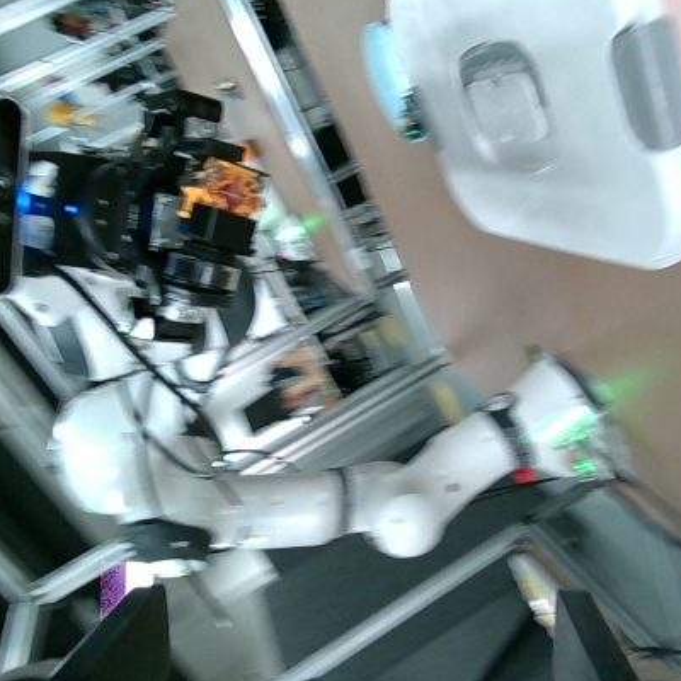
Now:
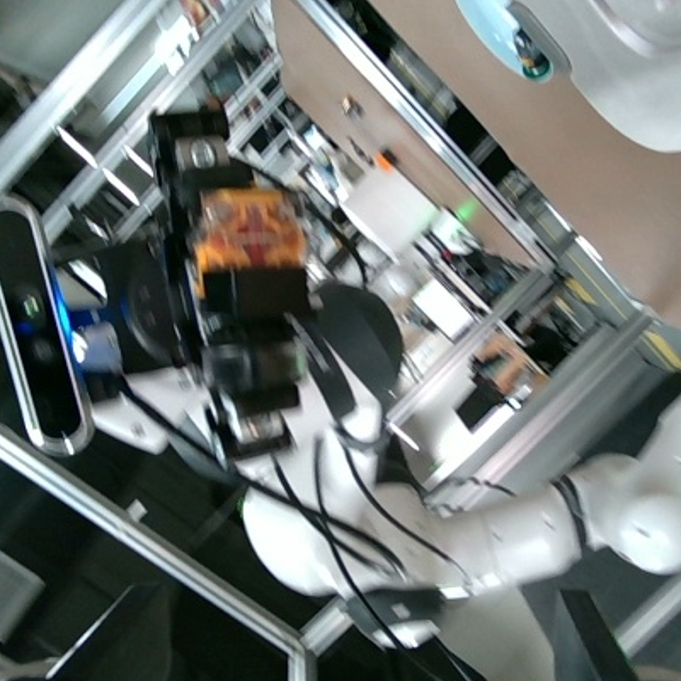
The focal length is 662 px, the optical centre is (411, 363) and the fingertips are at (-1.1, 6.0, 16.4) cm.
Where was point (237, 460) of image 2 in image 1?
[154, 341]
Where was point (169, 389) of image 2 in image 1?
[86, 281]
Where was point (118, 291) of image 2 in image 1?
[67, 194]
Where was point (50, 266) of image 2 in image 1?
[25, 156]
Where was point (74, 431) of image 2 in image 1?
[1, 291]
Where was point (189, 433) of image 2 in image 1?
[109, 314]
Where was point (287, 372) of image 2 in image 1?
[224, 285]
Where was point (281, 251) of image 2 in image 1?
[245, 208]
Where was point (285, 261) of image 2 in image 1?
[245, 215]
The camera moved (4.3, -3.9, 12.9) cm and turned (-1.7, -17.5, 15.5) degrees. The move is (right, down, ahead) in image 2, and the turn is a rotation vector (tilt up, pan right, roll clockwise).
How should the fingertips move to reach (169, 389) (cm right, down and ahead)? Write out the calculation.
Match in image 1: (86, 281)
Lens distortion: small
Corrected for the turn = (86, 281) rotated by (1.7, 17.5, -15.5) degrees = (296, 326)
Shift in x = 296 - 169 = 127 px
Pixels from centre = 296 - 411 = -115 px
Depth = (focal length * move right - pixels from centre * move ahead) / shift = (662 * 4.3 - (-115) * 12.9) / 127 = (2846.6 - (-1483.5)) / 127 = 4330.1 / 127 = 34.1 cm
Right of the camera = (x - centre x) * depth / focal length = (169 - 411) * 34.1 / 662 = -12.5 cm
Down from the camera = (y - centre y) * depth / focal length = (389 - 363) * 34.1 / 662 = 1.3 cm
From the fingertips = (right, down, depth) - fingertips = (-12.5, 1.3, 34.1) - (-1.1, 6.0, 16.4) = (-11.4, -4.7, 17.7) cm
Between the fingers? no
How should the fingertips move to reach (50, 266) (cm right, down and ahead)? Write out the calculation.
Match in image 1: (25, 156)
Lens distortion: small
Corrected for the turn = (25, 156) rotated by (1.7, 17.5, -15.5) degrees = (221, 234)
Shift in x = 221 - 50 = 171 px
Pixels from centre = 221 - 411 = -190 px
Depth = (focal length * move right - pixels from centre * move ahead) / shift = (662 * 4.3 - (-190) * 12.9) / 171 = (2846.6 - (-2451)) / 171 = 5297.6 / 171 = 31.0 cm
Right of the camera ≈ -17.1 cm
Down from the camera ≈ -4.6 cm
From the fingertips = (right, down, depth) - fingertips = (-17.1, -4.6, 31.0) - (-1.1, 6.0, 16.4) = (-16.0, -10.6, 14.6) cm
Between the fingers? no
